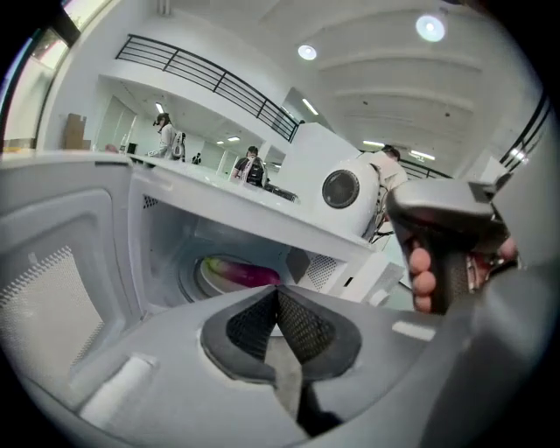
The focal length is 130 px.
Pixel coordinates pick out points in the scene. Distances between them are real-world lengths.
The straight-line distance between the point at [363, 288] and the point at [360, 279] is 16 millimetres.
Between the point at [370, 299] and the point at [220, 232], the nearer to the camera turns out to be the point at [370, 299].
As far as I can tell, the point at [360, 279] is 199 millimetres from the camera.
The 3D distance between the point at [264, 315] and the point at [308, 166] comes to 3837 millimetres.
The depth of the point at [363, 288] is 191 millimetres.
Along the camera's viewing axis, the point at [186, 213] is 299 millimetres out.
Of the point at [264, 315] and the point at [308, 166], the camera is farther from the point at [308, 166].
